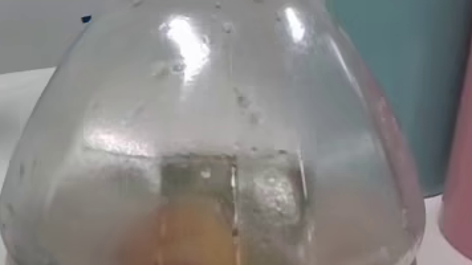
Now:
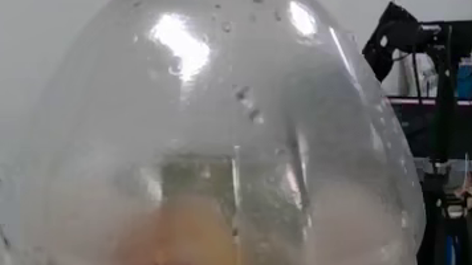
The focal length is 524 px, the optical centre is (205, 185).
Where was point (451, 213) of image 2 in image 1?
out of view
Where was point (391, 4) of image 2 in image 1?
out of view
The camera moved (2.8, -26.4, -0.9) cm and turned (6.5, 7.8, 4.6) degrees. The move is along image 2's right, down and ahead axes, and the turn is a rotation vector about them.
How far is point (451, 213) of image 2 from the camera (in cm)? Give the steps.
Same point in image 1: out of view, so can't triangulate
Depth ≈ 89.8 cm
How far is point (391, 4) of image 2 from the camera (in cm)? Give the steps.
Same point in image 1: out of view, so can't triangulate
Depth ≈ 98.5 cm
